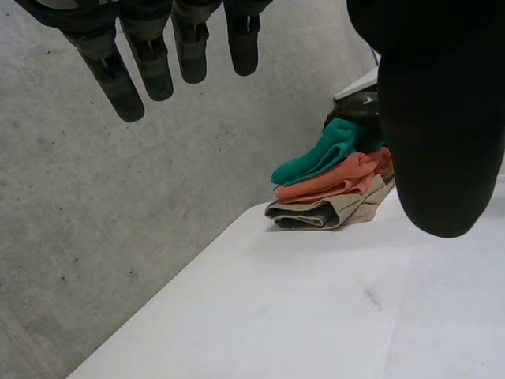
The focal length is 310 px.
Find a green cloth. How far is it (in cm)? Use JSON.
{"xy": [334, 146], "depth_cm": 56.2}
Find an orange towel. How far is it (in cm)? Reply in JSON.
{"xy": [351, 177], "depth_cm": 56.3}
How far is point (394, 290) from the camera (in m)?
0.381
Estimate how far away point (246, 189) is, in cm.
102.3
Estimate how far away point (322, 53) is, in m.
1.729
